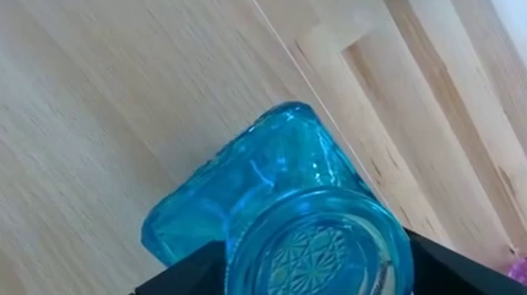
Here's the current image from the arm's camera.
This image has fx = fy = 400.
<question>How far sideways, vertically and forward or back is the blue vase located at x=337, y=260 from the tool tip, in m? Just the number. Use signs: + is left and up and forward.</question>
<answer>-0.005, -0.001, -0.001</answer>
